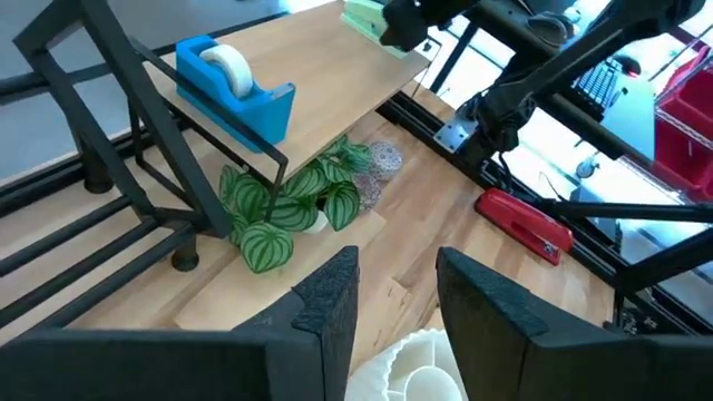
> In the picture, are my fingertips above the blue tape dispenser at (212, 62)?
no
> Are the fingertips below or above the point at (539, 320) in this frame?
above
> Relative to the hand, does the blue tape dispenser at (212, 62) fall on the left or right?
left
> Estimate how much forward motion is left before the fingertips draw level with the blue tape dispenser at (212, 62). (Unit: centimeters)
25.1
